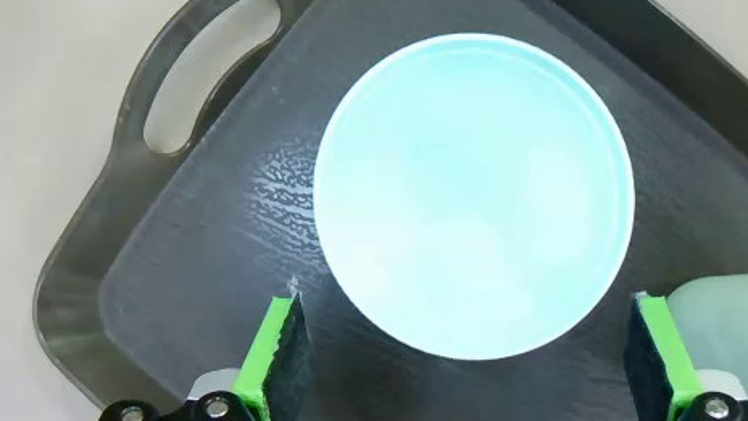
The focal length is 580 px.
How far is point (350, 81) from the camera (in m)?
0.251
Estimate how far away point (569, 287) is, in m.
0.196
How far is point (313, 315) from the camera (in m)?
0.233
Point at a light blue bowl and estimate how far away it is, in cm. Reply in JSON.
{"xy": [476, 197], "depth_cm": 19.9}
